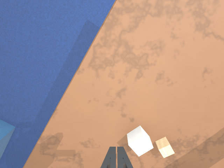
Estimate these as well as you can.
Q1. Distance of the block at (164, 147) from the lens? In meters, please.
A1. The block at (164, 147) sits 0.249 m from the camera.

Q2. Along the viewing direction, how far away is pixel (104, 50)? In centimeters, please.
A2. Pixel (104, 50) is at a depth of 22.4 cm.

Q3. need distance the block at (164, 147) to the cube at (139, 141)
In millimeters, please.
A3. distance from the block at (164, 147) to the cube at (139, 141) is roughly 53 mm

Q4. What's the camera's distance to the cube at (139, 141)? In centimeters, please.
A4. The cube at (139, 141) appears at a camera distance of 23.5 cm.

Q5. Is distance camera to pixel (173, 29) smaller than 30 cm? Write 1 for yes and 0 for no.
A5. 1

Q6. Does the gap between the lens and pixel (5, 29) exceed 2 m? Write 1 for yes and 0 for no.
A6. 0

